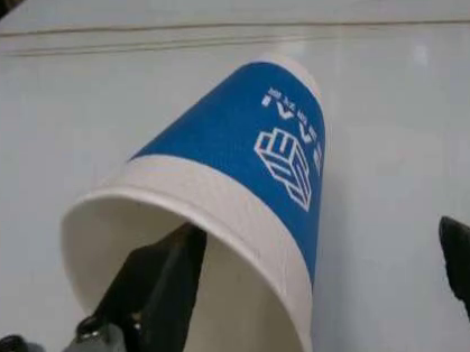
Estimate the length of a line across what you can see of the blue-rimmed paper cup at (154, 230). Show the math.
Physical size ≈ 8.0 cm
Endpoints: (62, 225), (316, 241)
Apparent size = √((316 - 62)² + (241 - 225)²) = 255 px
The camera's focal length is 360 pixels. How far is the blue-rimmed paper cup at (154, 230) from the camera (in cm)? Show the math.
Distance = focal length · physical size / apparent size = 360 · 8.0 / 255 = 11.3 cm
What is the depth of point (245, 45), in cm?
30.8
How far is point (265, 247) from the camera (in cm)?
10.1
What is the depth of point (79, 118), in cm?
26.0
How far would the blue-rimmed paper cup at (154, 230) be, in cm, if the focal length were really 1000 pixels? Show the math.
Distance = focal length · physical size / apparent size = 1000 · 8.0 / 255 = 31.4 cm
